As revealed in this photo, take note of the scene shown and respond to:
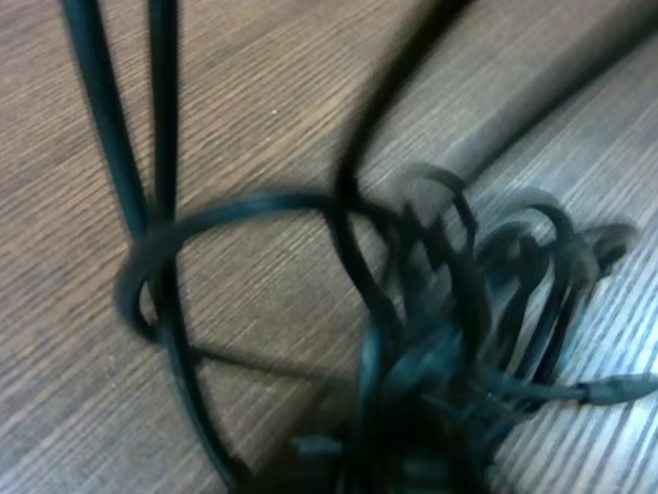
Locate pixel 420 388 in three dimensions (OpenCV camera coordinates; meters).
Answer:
(0.029, 0.045, 0.140)

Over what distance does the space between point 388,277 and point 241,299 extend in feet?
0.162

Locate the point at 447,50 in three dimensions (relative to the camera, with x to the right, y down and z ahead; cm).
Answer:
(5.4, -8.9, 20.0)

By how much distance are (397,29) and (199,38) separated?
0.085 meters

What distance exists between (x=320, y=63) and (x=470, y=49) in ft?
0.234

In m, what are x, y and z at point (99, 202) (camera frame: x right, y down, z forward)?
(-0.075, -0.015, 0.156)

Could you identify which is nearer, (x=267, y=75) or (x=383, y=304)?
(x=383, y=304)

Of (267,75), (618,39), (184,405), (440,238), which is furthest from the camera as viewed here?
(618,39)

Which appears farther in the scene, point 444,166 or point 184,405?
point 444,166

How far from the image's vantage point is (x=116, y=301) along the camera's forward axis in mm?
144

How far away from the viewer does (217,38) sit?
18.8 centimetres

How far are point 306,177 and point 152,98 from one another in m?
0.065

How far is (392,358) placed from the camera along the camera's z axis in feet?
0.473

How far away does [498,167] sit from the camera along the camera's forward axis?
0.178 metres

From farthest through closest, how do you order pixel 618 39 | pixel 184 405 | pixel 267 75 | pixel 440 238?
pixel 618 39 > pixel 267 75 > pixel 440 238 > pixel 184 405

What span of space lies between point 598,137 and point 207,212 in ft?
0.553

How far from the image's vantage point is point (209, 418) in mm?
134

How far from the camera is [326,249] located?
6.19 inches

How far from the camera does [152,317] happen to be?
0.471ft

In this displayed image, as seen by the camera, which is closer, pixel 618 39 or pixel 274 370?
pixel 274 370

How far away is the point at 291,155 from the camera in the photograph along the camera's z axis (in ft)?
0.559

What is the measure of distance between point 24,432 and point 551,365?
160mm

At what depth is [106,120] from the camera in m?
0.168
